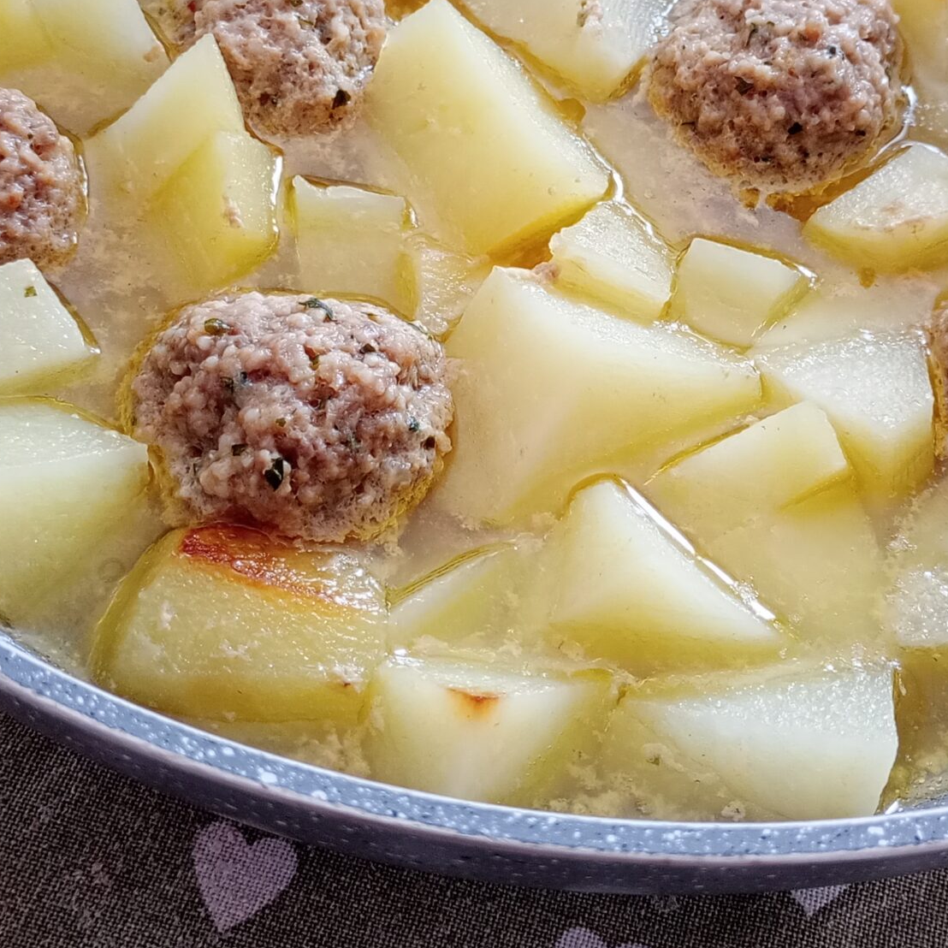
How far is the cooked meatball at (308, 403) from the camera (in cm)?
24.8
